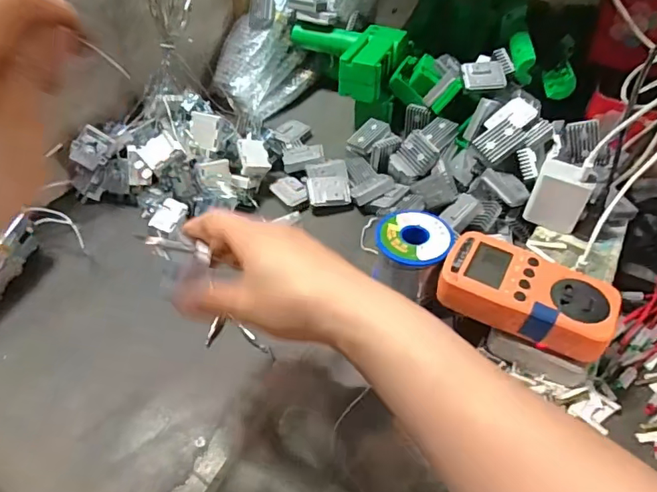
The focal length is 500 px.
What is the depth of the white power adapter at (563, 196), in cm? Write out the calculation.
Endpoints: (573, 165), (547, 229)
Physical size ≈ 6.4 cm
Apparent size = √((573 − 547)² + (229 − 165)²) = 69 px
Depth = focal length × physical size ÷ apparent size = 500 × 6.4 ÷ 69 = 46.4 cm
